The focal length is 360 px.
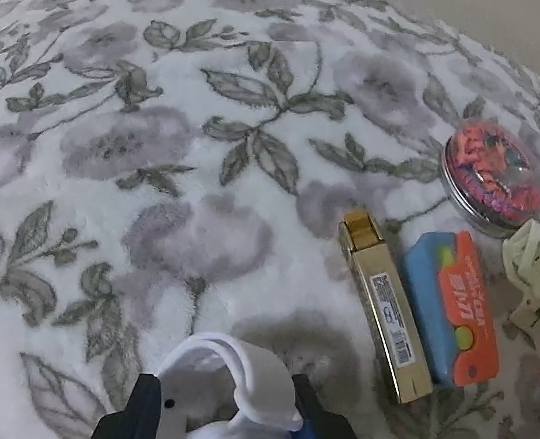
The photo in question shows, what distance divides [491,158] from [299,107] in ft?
0.39

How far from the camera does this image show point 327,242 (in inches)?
6.59

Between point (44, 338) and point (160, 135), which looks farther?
point (160, 135)

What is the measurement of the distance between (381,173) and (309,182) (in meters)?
0.04

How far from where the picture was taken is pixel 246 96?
211 millimetres

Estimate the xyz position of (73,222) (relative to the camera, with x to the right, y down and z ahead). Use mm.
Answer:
(-95, -2, 157)

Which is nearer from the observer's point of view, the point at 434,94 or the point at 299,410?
the point at 299,410

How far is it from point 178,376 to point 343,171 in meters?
0.13

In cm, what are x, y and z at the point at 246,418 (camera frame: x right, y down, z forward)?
(-0.6, 5.4, 8.8)

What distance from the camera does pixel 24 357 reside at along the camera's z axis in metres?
0.12

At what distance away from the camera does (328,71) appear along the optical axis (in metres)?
0.23

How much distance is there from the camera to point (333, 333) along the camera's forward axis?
0.15 metres

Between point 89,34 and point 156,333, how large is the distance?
25.2cm

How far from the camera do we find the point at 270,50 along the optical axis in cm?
23.4

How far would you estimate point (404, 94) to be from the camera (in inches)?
9.18

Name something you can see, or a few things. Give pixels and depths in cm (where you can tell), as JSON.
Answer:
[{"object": "white band", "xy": [240, 394]}, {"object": "floral blanket", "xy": [45, 241], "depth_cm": 15.0}, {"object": "gold box", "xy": [385, 306], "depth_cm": 13.4}, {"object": "round tin", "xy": [493, 180], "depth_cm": 17.8}, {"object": "orange case", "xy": [455, 312], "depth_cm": 13.7}]

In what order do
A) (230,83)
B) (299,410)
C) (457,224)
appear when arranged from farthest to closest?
(230,83) → (457,224) → (299,410)

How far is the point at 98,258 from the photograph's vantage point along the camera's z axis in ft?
0.49
